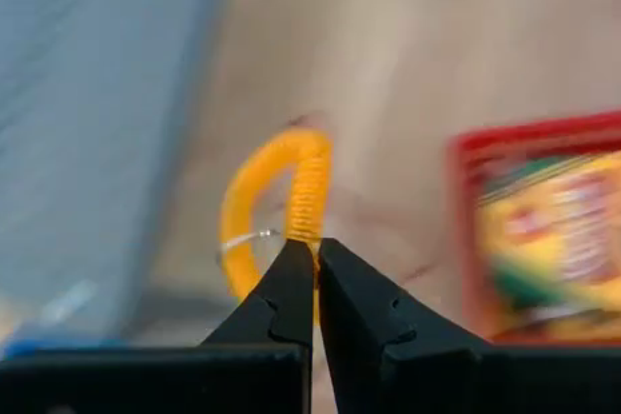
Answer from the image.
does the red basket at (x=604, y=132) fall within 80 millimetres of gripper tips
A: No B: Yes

A

